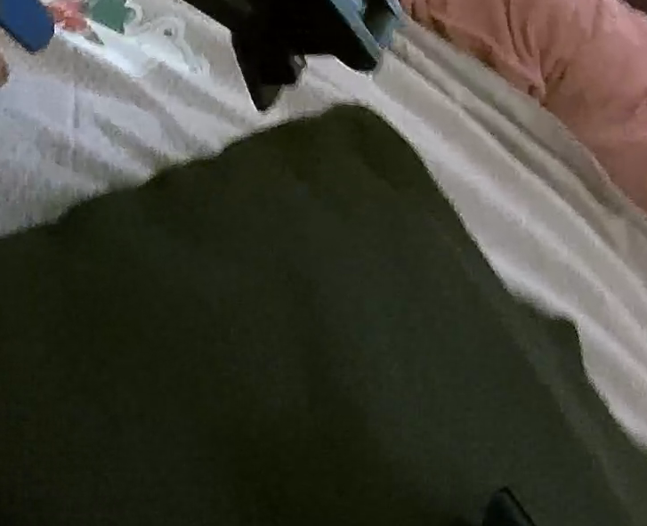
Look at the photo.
The black garment at (209, 364) appears at a camera distance of 11 cm.
Given the spot at pixel (639, 339) and the spot at pixel (364, 84), the farther one from the lens is the spot at pixel (364, 84).
Along the camera's viewing axis, the spot at pixel (533, 64) is 44 cm out.
Checking the spot at pixel (515, 202) against the spot at pixel (128, 339), the one with less depth is the spot at pixel (128, 339).
The camera sees the spot at pixel (72, 469) at a depth of 8 cm.
The distance of the black garment at (209, 364) from the spot at pixel (515, 202) is about 29 cm.
Judging by eye, the spot at pixel (12, 73) is 18 cm from the camera.
The distance from the spot at pixel (128, 339) to the spot at pixel (12, 73) is 15 cm.
